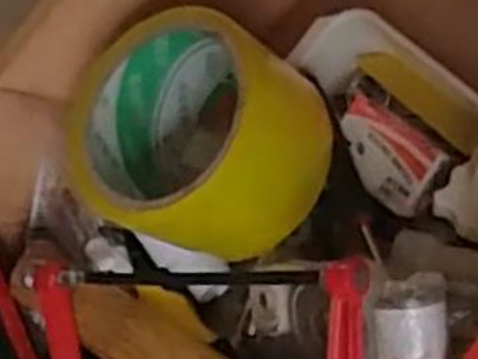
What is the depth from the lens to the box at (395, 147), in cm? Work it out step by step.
Edge pixels: (340, 118), (433, 191)
True size across the line of sight ~ 5.4 cm
Size in pixels = sqrt((433 - 340)**2 + (191 - 118)**2) = 118 px
Focal length ~ 950 px
Distance from the camera = focal length * true size / size in pixels = 950 * 5.4 / 118 = 43.5 cm
